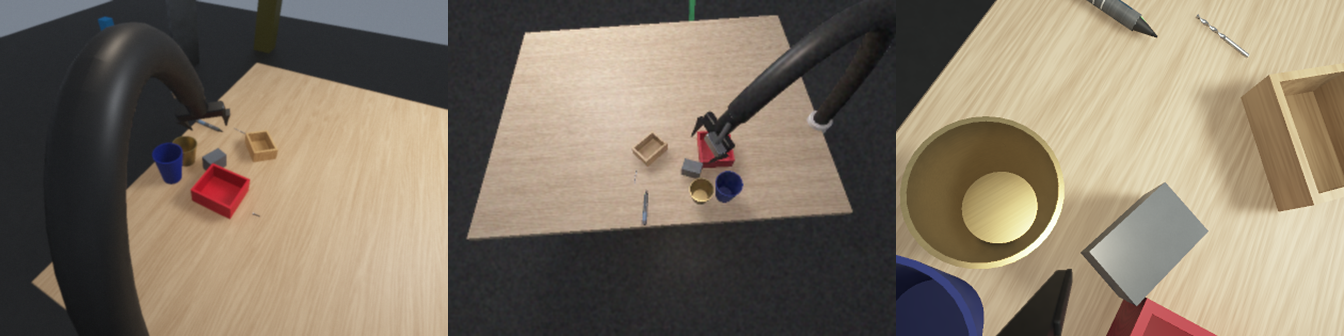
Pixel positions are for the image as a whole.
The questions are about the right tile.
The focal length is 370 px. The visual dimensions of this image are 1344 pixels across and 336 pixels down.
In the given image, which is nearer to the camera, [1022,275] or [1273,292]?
[1022,275]

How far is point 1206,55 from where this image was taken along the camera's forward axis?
341 mm

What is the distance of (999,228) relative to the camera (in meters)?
0.264

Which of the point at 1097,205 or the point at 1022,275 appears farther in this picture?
the point at 1097,205

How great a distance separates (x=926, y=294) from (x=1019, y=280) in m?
0.060

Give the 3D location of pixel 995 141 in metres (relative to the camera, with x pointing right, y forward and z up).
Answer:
(-0.078, 0.229, 0.017)

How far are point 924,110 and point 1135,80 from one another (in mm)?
169

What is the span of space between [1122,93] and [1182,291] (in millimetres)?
170

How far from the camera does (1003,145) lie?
0.770 feet

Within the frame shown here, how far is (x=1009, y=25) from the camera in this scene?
0.307 metres

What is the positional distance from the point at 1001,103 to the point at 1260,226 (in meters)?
0.238

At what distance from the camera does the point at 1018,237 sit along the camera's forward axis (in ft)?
0.871

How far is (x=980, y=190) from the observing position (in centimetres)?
26.8

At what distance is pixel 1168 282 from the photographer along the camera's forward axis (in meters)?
0.284

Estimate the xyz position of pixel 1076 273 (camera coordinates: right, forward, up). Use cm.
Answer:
(-3.2, 27.2, -7.9)

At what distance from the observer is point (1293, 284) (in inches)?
12.04
